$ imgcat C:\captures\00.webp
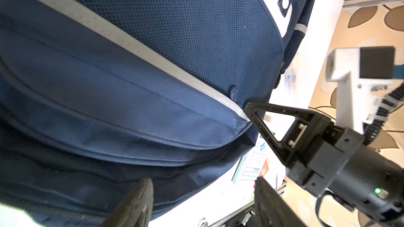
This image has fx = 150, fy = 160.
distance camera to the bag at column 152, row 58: 12.5 cm.
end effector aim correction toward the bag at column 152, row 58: Left 4.2 cm; up 6.1 cm.
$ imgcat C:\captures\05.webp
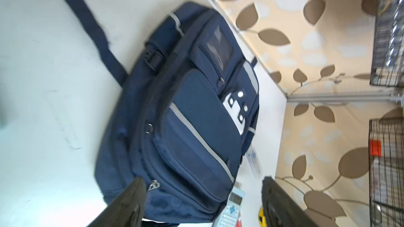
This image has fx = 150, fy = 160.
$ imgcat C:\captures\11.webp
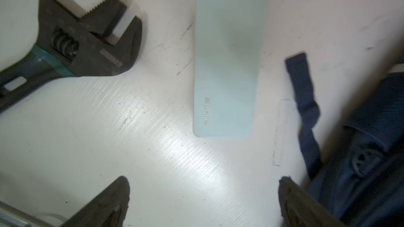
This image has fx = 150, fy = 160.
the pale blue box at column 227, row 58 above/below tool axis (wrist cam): Up 5.4 cm.
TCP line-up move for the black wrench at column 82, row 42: Left 11.1 cm; up 7.0 cm.
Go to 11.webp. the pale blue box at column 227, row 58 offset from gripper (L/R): Right 2.5 cm.
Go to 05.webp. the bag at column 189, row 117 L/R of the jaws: Left.
